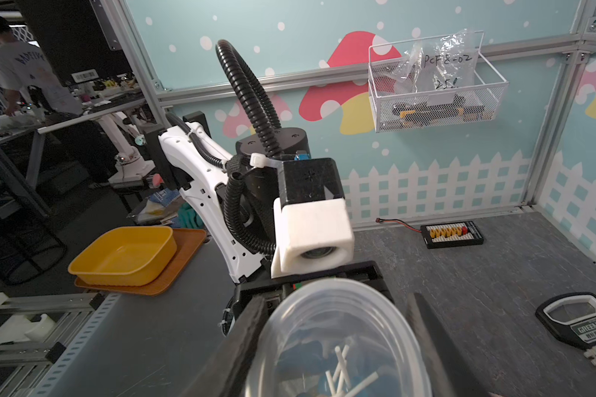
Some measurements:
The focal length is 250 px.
Checking: how far is the tray at pixel (188, 237) from my camera right now (inches)? Reply in plain English.
Answer: Seen from the camera, the tray at pixel (188, 237) lies at a depth of 31.6 inches.
How far is the yellow tub from me, looking through this camera (inches)? Reply in plain English.
Answer: The camera is separated from the yellow tub by 30.0 inches.
Tell me how wide the yellow tub is. In inches, please. Reply in plain English.
Answer: The span of the yellow tub from edge to edge is 10.1 inches.
